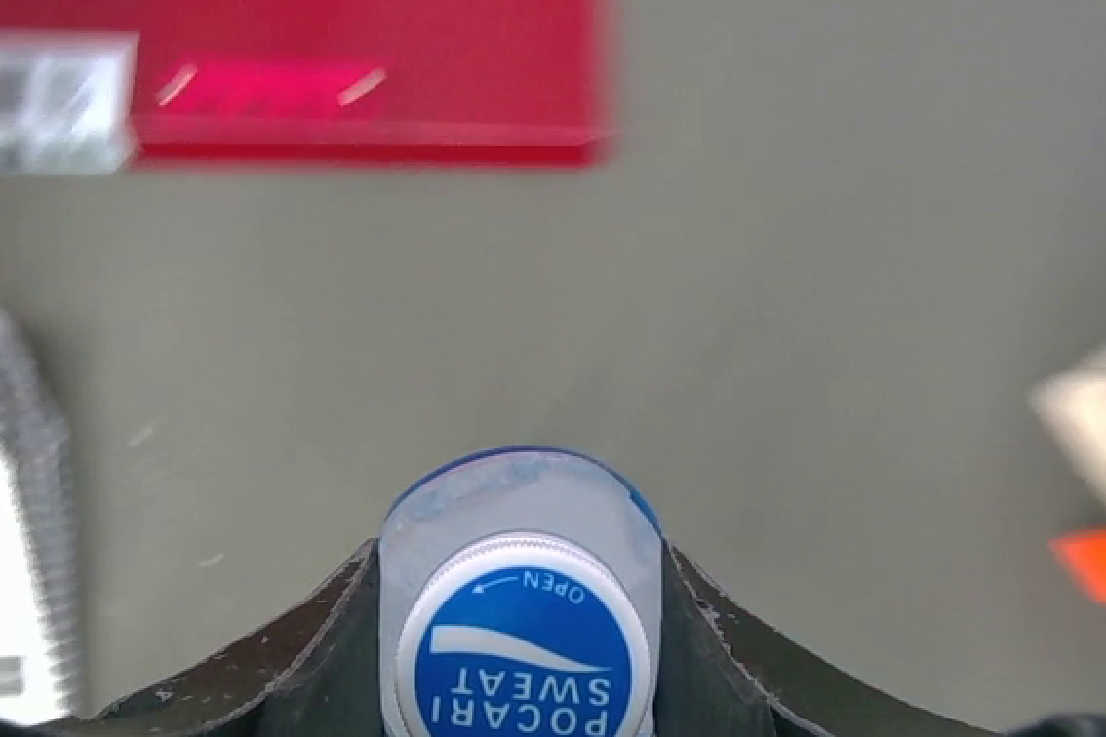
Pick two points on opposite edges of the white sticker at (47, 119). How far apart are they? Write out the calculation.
True span ≈ 6.4 cm
Edge pixels: (47, 175), (49, 37)
Span in the image = sqrt((49 - 47)^2 + (175 - 37)^2) = 138 px
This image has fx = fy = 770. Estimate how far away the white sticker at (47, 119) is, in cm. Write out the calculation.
Depth = focal length * true span / span in the image = 770 * 6.4 / 138 = 35.7 cm
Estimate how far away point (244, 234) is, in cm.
36.6
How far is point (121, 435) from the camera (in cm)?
35.9
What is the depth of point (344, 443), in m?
0.361
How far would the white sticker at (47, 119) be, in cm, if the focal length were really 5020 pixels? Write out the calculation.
Depth = focal length * true span / span in the image = 5020 * 6.4 / 138 = 232.8 cm
